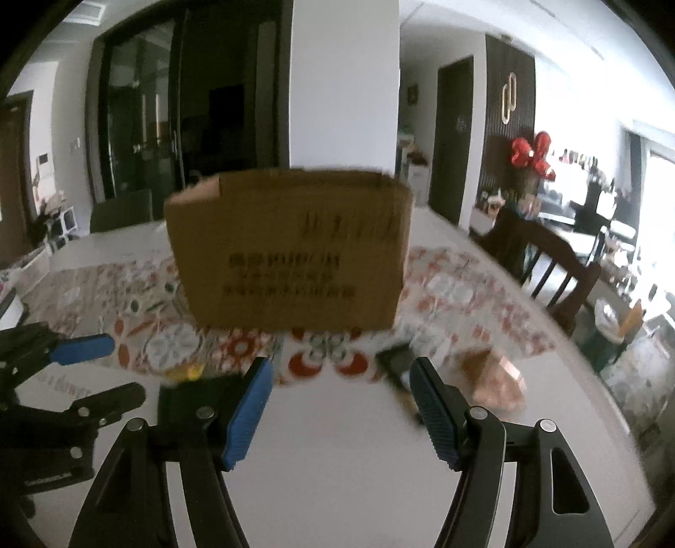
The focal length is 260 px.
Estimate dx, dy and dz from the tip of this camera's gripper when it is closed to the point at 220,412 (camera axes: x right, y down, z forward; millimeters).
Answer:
(-41, 4, -57)

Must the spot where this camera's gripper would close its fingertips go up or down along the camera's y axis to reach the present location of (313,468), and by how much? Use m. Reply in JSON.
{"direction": "down", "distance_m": 0.092}

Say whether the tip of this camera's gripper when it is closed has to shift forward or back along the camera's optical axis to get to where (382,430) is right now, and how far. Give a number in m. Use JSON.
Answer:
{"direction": "forward", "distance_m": 0.054}

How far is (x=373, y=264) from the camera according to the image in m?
0.23

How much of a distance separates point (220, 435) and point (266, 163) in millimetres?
1647

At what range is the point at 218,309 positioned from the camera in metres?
0.26

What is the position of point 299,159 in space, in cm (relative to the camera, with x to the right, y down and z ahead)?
(-23.2, -72.3, 129.8)

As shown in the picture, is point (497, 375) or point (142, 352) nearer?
point (497, 375)

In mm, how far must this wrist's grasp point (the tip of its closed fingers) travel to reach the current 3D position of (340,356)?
126

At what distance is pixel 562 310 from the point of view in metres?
0.37

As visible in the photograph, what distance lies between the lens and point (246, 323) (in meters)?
0.27

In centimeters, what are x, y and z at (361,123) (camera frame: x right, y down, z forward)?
(10.7, -91.3, 121.3)

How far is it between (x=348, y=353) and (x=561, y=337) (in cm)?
29.6

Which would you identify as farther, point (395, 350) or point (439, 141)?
point (439, 141)

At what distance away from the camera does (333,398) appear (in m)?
0.21

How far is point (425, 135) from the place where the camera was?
10.443 ft

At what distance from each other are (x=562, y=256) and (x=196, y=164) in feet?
7.64

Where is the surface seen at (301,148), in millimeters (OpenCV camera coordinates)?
(-218, -776, 1263)

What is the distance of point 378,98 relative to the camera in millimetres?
1132

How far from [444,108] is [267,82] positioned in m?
2.56

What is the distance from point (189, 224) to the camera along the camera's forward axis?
205 mm

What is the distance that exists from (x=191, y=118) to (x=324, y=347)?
2353 mm

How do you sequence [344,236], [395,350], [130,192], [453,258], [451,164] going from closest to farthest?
1. [344,236]
2. [395,350]
3. [453,258]
4. [130,192]
5. [451,164]

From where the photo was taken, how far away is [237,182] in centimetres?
31.6

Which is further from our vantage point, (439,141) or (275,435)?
(439,141)

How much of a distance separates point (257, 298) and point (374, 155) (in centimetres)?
134.7

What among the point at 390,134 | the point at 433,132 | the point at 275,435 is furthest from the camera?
the point at 433,132
